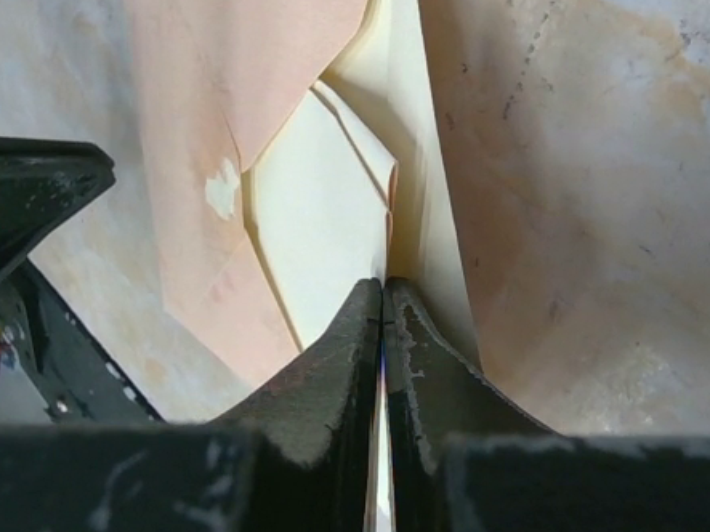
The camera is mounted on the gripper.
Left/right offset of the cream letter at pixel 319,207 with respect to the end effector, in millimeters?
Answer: 16 millimeters to the left, roughly.
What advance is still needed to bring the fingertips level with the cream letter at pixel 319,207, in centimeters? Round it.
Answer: Still 3 centimeters.
